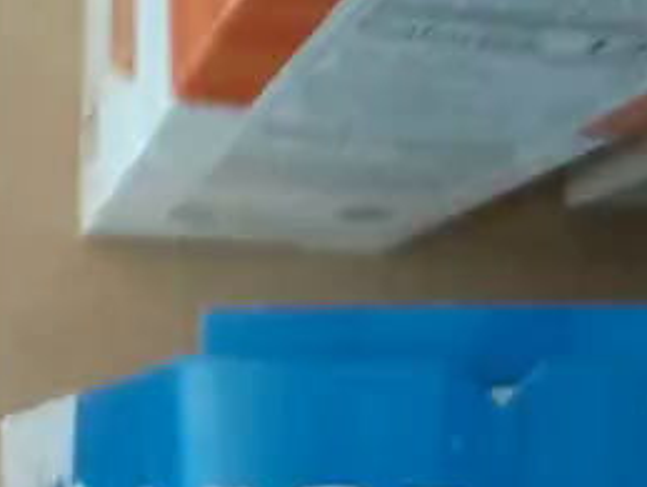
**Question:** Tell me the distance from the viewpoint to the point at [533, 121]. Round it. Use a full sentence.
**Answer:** Looking through the camera, the point at [533, 121] is about 22 centimeters away.

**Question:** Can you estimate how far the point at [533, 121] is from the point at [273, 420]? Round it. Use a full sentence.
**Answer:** The segment joining the point at [273, 420] and the point at [533, 121] has a length of 11 centimeters.

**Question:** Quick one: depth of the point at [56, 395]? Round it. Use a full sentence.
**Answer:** The distance between the lens and the point at [56, 395] is 33 centimeters.

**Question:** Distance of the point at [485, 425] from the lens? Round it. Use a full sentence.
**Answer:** The point at [485, 425] sits 13 centimeters from the camera.

